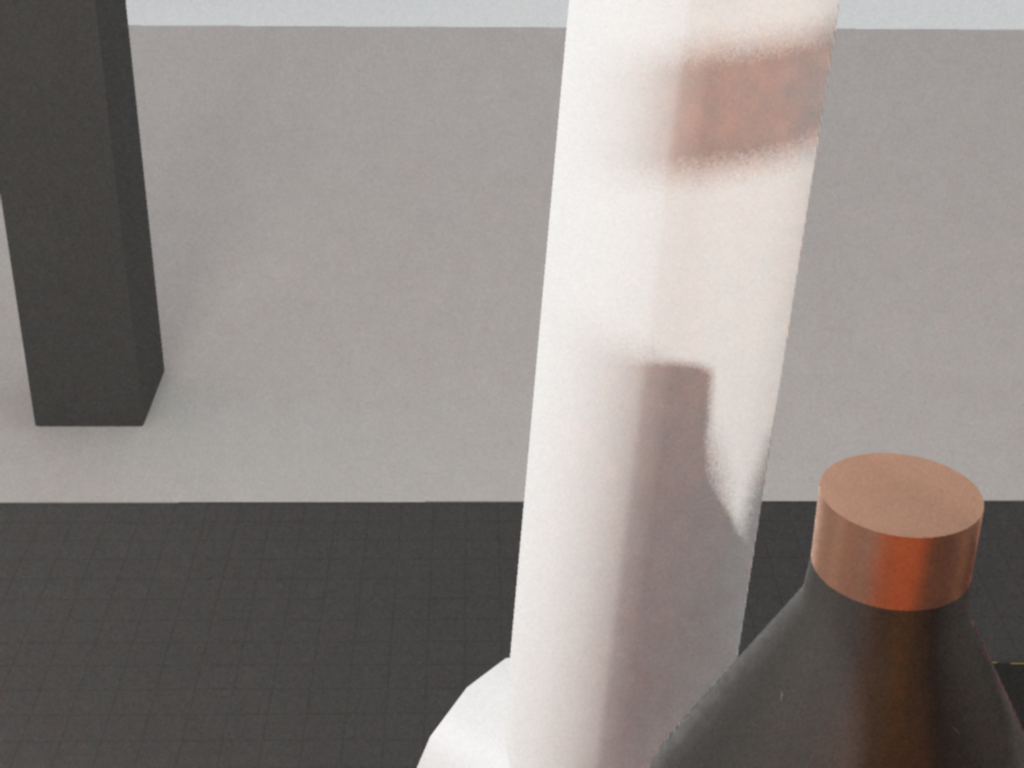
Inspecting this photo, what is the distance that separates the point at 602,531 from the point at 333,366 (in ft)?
7.587

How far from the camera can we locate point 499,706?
49.8 centimetres

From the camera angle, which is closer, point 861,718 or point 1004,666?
point 861,718

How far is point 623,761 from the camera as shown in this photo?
454 millimetres

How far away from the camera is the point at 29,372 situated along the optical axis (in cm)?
246.7

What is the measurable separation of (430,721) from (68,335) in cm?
186.7

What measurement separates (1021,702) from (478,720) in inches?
12.75

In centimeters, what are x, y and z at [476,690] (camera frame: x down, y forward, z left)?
(9.9, 50.5, 1.1)

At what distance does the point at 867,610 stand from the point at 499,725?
228mm

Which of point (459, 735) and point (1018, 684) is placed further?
point (1018, 684)

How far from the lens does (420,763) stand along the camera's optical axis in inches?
19.55

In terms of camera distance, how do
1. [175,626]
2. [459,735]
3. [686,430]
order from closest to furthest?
[686,430] → [459,735] → [175,626]

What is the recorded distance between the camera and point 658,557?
16.82 inches

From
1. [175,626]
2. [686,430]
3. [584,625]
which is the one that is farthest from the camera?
[175,626]

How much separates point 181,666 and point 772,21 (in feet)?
1.574

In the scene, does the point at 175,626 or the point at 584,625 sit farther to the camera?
the point at 175,626

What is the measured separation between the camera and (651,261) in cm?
39.5

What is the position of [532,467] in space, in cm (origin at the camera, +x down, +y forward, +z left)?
(2.4, 44.9, -0.6)

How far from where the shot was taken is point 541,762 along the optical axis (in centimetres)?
46.5

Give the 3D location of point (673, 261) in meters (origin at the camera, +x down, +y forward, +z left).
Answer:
(-0.031, 0.394, -0.041)

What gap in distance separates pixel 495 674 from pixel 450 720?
0.075 ft

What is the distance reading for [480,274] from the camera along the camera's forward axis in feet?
10.079

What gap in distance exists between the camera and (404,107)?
13.147ft
